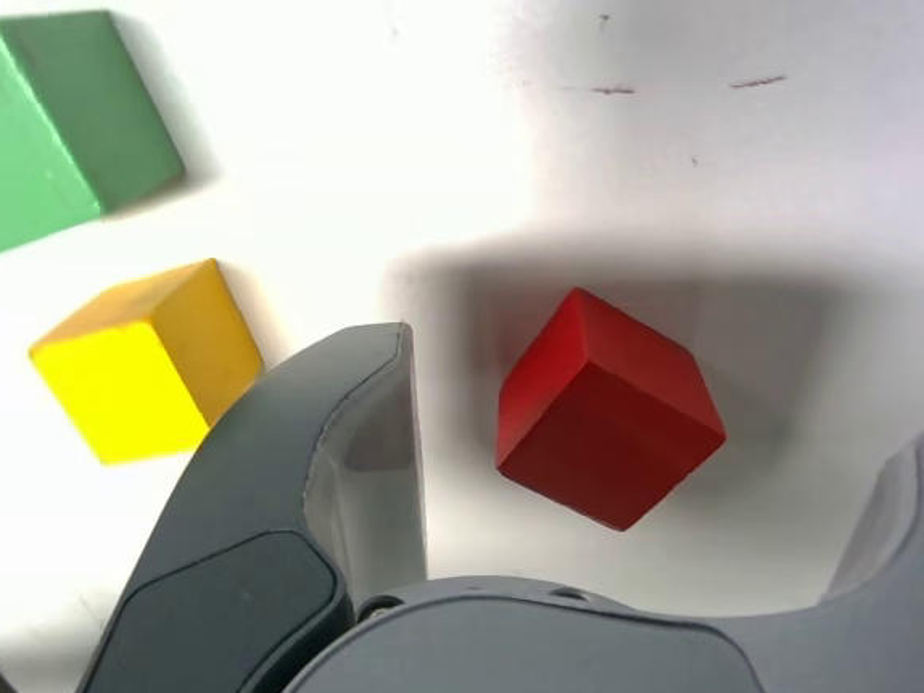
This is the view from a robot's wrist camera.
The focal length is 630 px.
To reach the green cube near <28, 121>, which way would the red cube near <607, 414> need to slide across the image, right or left?
Answer: left
What horizontal direction, left or right, takes the yellow cube near <148, 363> to the red cube near <607, 414> in this picture?
Answer: right
Does the red cube near <607, 414> come in wider than 70 mm?
Answer: No.
Answer down or up: on screen, which way is the green cube near <28, 121> from the red cube near <607, 414>?
Answer: up
From the green cube near <28, 121>, is the yellow cube near <148, 363> down or up in the frame?
Answer: down
